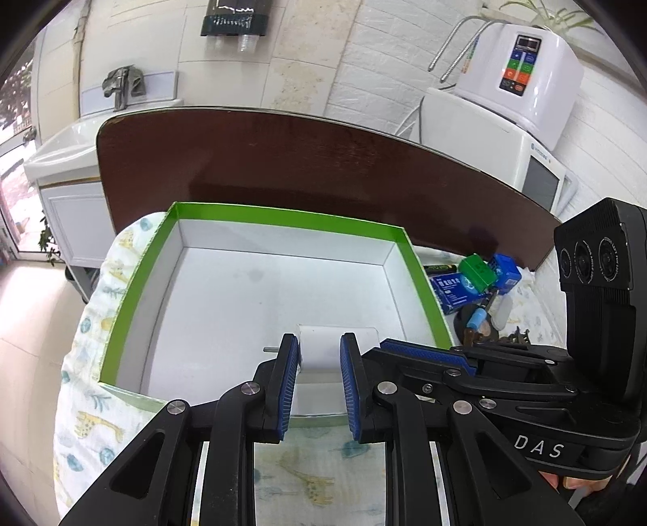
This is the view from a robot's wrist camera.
Query: What's the camera depth reading for the white cylinder located at (324,344) (mm)?
Result: 124mm
Query: What's the camera depth reading for the dark wooden headboard located at (283,162) (mm)?
Result: 244mm
Query: What's the camera depth reading for the green-edged white box located at (283,215) (mm)?
Result: 262mm
Query: What's the camera depth reading for the blue cube located at (506,273) (mm)?
Result: 331mm
